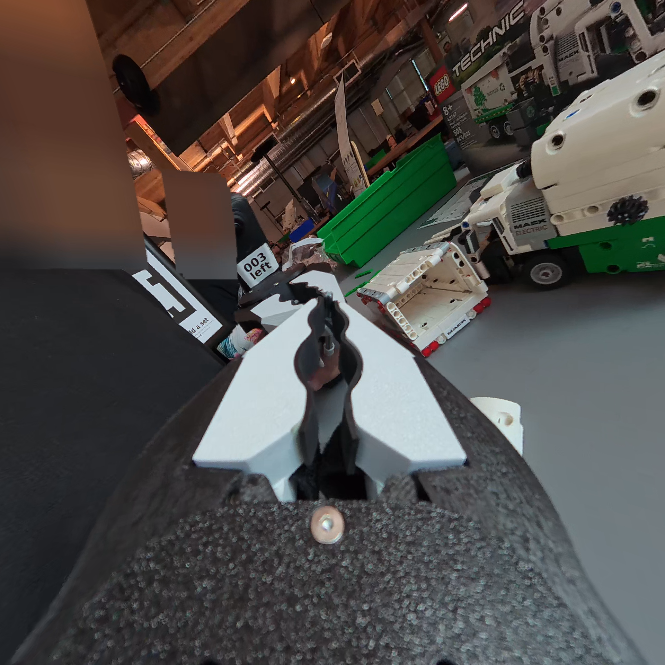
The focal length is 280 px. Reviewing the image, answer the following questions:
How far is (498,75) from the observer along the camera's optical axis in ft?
1.272

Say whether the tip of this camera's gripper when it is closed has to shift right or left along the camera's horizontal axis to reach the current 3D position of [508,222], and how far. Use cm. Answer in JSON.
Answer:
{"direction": "right", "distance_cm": 12.1}

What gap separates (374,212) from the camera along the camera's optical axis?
1.823 feet

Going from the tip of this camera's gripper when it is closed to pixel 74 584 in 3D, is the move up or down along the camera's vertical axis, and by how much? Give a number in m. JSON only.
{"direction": "down", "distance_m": 0.057}

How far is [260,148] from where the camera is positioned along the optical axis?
3.797m

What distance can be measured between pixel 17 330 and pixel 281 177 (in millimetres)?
3899

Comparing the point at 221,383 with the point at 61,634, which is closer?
the point at 61,634

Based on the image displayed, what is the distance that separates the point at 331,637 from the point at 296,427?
3.8 centimetres

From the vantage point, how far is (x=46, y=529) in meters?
0.135

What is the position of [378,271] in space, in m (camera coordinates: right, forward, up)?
(0.081, 0.495, 0.108)

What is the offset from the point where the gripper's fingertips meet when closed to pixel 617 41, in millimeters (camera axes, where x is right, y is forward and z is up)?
(294, 135, 284)

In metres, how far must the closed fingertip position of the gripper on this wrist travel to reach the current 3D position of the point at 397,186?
0.495

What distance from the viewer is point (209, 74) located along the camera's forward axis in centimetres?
325.6

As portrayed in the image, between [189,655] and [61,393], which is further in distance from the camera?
[61,393]

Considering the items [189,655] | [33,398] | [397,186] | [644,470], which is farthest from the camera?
[397,186]

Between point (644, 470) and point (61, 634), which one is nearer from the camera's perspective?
point (61, 634)

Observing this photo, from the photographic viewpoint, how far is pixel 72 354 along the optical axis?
20.2cm

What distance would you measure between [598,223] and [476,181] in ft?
1.428

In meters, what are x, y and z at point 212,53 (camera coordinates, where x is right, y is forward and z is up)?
(-1.380, 3.200, 3.200)

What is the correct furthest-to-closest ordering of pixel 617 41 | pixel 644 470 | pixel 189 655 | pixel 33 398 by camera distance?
pixel 617 41 > pixel 33 398 > pixel 644 470 > pixel 189 655

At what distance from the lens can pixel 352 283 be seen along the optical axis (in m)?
0.549

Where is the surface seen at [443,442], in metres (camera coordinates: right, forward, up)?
(0.027, 0.068, -0.027)

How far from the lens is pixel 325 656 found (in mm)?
37

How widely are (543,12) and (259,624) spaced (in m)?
0.543

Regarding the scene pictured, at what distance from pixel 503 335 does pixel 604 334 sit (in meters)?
0.055

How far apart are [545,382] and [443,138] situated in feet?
12.368

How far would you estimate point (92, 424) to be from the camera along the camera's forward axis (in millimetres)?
182
